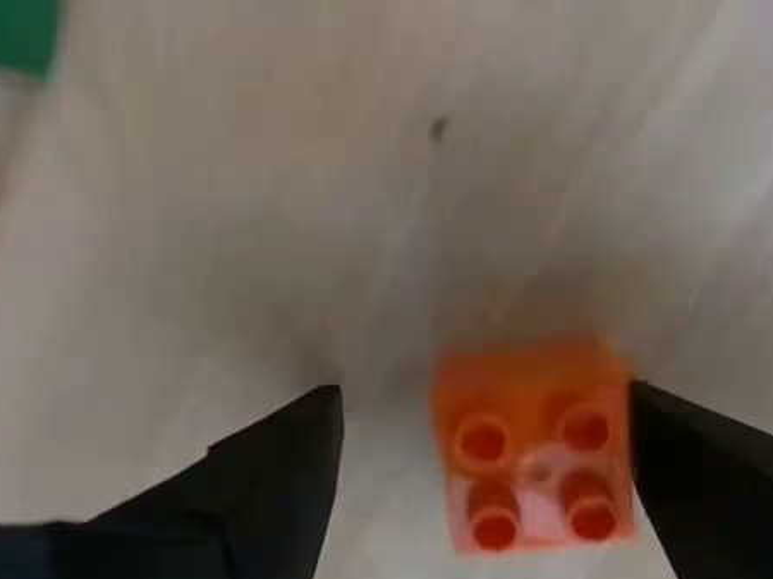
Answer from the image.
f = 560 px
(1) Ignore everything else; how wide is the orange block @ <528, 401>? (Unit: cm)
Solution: 2.9 cm
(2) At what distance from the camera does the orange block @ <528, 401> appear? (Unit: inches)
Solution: 3.4 in
